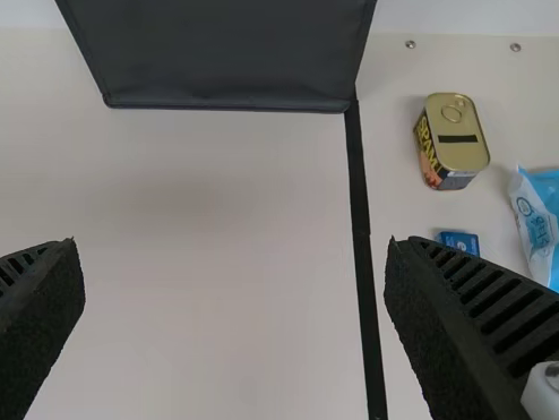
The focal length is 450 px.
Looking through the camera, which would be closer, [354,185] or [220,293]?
[220,293]

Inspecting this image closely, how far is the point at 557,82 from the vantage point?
23.00 inches

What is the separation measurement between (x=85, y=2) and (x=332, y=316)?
37.9 cm

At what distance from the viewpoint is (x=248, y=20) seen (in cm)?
43.3

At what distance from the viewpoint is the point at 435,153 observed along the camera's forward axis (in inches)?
18.63

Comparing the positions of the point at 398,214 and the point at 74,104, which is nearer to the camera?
the point at 398,214

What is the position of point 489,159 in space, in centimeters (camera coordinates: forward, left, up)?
(46.6, -21.7, 5.2)

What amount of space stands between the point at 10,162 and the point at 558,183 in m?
0.59

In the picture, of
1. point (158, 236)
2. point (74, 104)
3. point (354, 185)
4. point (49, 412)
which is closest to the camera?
point (49, 412)

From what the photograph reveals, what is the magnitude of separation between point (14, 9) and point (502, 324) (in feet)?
2.23

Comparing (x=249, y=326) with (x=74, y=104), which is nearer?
(x=249, y=326)

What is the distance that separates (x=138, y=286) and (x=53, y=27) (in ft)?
1.29

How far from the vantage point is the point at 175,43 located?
0.46 meters

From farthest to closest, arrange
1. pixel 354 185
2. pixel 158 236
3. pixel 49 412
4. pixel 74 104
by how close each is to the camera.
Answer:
pixel 74 104 > pixel 354 185 > pixel 158 236 > pixel 49 412

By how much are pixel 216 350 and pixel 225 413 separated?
5.7 cm

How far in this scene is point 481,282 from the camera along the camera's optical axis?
9.2 cm

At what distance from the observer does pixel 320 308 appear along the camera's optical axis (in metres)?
0.44

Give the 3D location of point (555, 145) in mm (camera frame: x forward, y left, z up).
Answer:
(538, -329, 77)

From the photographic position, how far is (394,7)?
580mm

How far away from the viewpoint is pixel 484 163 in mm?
464

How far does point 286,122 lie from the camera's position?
1.759 ft

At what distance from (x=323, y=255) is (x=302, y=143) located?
14.0 centimetres

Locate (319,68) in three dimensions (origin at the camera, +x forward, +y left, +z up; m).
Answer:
(0.488, -0.043, 0.153)
